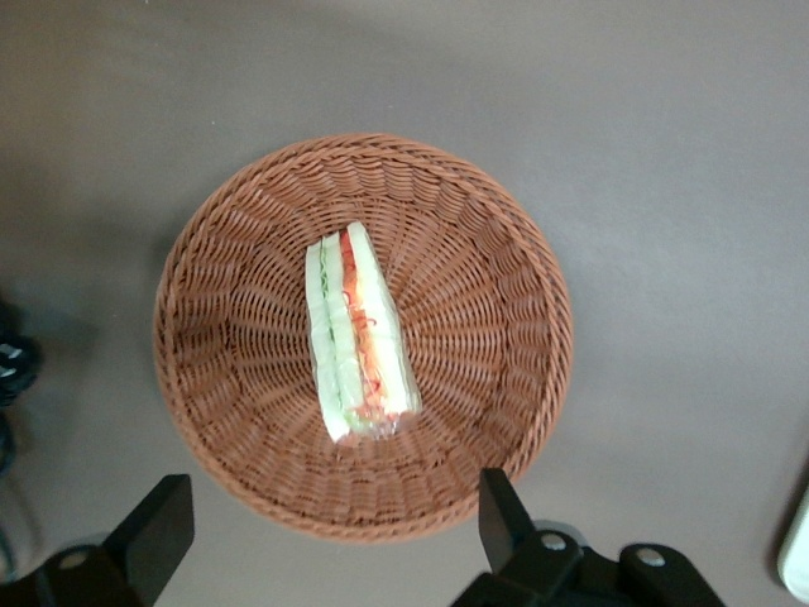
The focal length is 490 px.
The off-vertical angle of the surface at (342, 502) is 33°.
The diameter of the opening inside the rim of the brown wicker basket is 10.8 in.
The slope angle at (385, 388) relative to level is 39°.
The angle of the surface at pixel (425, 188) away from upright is 28°.
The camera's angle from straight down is 9°.
